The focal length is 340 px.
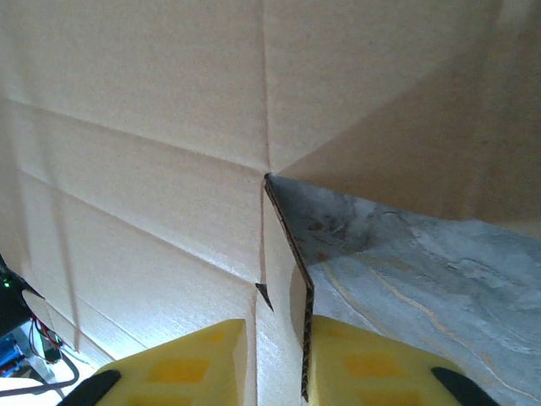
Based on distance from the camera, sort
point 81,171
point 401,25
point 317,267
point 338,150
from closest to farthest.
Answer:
1. point 401,25
2. point 338,150
3. point 317,267
4. point 81,171

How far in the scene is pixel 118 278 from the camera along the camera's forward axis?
23.2cm

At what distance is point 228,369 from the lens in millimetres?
65

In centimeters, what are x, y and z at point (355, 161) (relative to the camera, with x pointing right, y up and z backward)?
(2.2, 1.1, -8.9)

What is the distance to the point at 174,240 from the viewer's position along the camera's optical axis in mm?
164

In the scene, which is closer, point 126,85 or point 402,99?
point 402,99

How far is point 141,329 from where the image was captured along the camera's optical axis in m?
0.248

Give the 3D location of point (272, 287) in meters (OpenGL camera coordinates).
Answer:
(0.001, -0.031, -0.126)

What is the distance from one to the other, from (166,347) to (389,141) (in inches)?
2.73

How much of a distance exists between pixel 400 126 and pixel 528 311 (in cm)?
5.5

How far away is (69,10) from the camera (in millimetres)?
131

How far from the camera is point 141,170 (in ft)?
0.504

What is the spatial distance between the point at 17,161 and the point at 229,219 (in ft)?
0.668

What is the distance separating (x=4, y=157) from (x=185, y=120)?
21.7 cm

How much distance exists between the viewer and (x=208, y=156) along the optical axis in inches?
4.82

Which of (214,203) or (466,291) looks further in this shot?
(214,203)

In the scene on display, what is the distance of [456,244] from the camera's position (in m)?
0.084

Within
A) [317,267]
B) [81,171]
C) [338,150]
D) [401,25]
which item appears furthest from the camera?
[81,171]

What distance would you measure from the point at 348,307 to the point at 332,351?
4.8 centimetres

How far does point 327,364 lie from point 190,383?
2.6 cm

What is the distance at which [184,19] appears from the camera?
0.327 ft

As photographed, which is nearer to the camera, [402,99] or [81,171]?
[402,99]

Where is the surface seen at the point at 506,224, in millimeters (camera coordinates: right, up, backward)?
(53, -5, -75)
